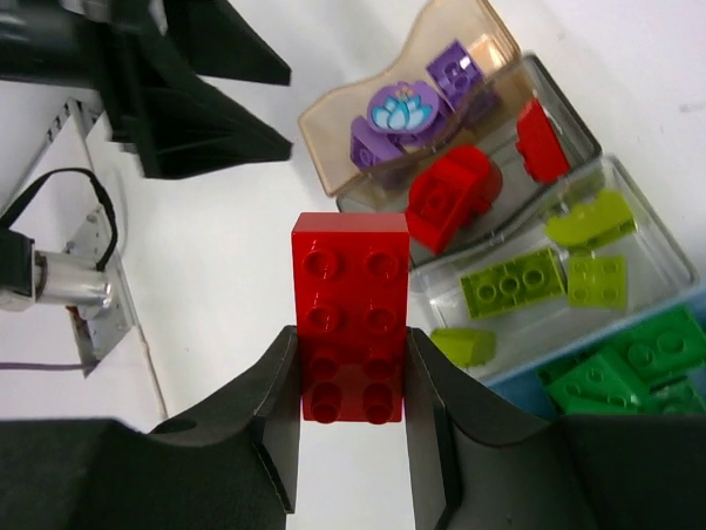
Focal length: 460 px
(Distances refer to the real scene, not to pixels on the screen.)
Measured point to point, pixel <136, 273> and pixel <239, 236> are 0.192m apart.
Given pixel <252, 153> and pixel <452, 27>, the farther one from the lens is pixel <452, 27>.
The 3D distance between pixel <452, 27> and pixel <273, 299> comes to 0.280m.
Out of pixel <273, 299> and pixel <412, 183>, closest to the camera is pixel <412, 183>.
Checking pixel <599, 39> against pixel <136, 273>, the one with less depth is pixel <599, 39>.
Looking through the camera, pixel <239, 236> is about 0.488m away.
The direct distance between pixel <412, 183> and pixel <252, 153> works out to 0.127m.
